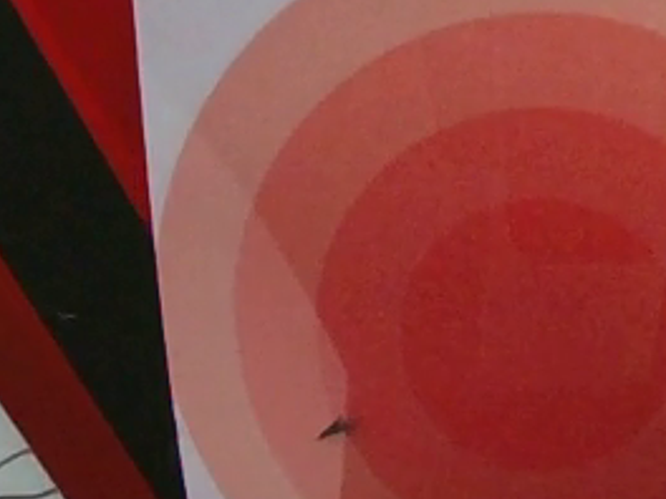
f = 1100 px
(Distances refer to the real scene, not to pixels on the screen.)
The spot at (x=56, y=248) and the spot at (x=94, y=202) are 0.2 in apart.
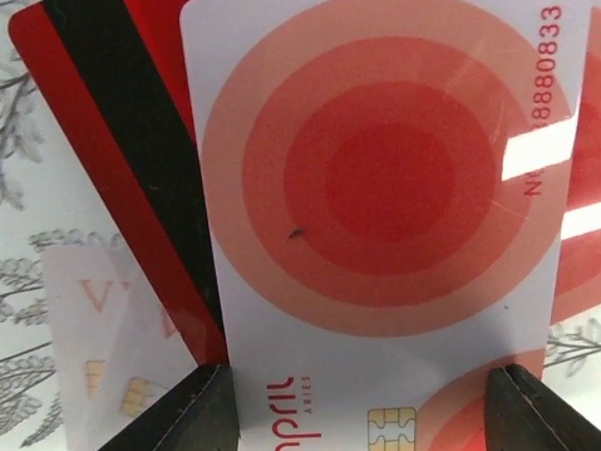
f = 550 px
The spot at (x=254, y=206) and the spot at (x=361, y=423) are 1.8 in apart.
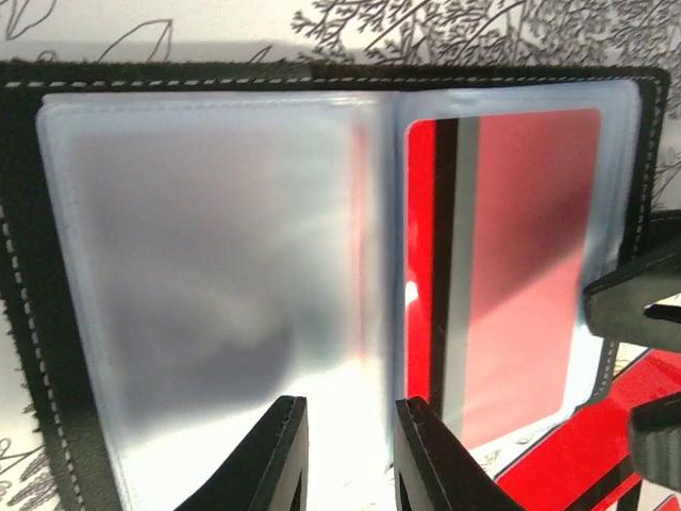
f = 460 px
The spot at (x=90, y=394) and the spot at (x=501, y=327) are 3.7 in apart.
